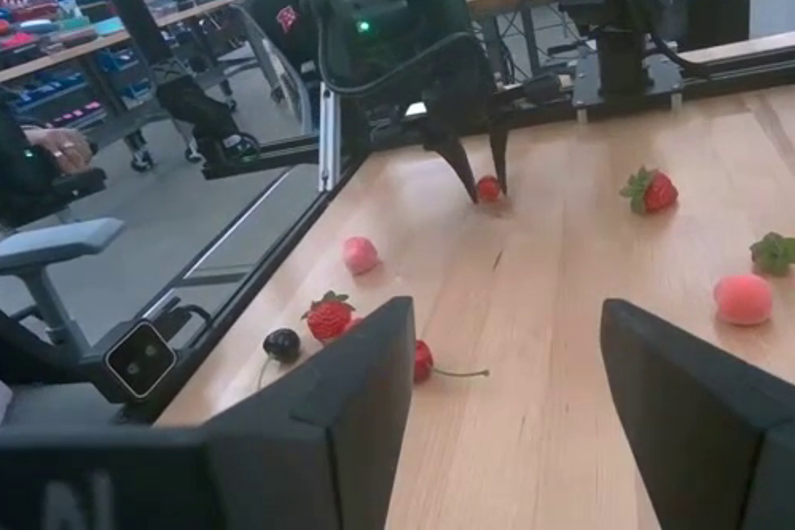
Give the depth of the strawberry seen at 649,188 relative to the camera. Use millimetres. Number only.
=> 423
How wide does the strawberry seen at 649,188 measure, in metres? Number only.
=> 0.037
